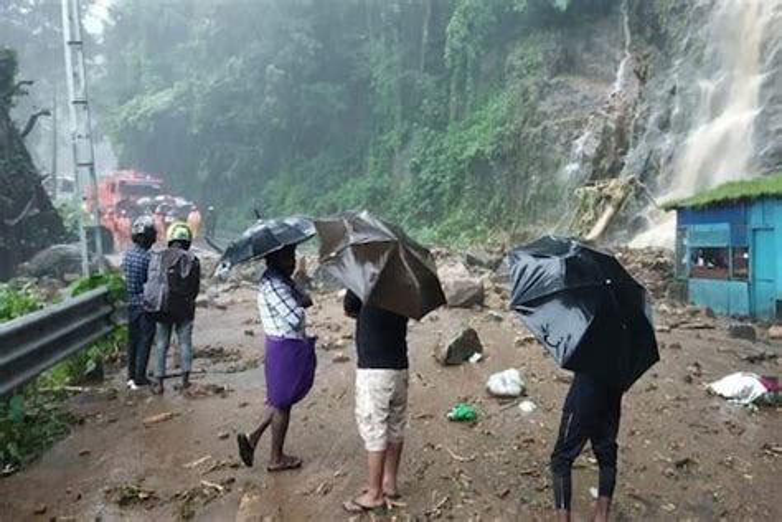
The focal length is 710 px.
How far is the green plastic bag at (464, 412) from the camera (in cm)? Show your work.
Opposite edges: (447, 414), (478, 414)
Physical span ≈ 24.7 cm
Apparent span = 478 - 447 = 31 px
Depth = focal length * physical span / apparent span = 710 * 24.7 / 31 = 565.7 cm
